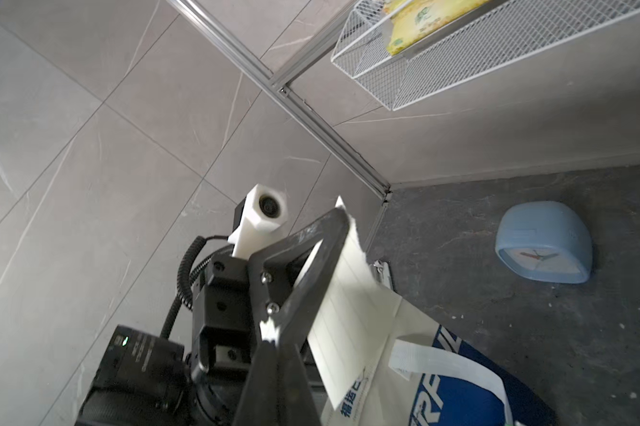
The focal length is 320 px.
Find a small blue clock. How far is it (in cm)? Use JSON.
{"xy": [543, 235], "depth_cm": 41.0}
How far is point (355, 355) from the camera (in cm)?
14.7
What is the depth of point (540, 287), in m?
0.465
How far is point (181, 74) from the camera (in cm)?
74.0
